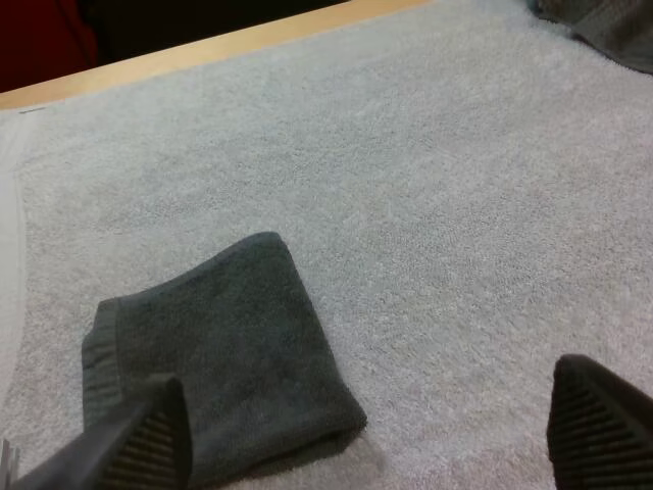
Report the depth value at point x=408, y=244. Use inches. Point x=408, y=244 sits about 17.4 inches away.
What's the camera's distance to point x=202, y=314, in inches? About 15.7 inches.
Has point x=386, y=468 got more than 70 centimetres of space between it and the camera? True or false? False
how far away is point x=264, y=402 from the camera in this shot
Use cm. Roughly 34.7 centimetres.
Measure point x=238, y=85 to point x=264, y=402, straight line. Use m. Best guess: 0.381 metres.
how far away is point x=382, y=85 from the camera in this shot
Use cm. Maybe 58.8 centimetres.
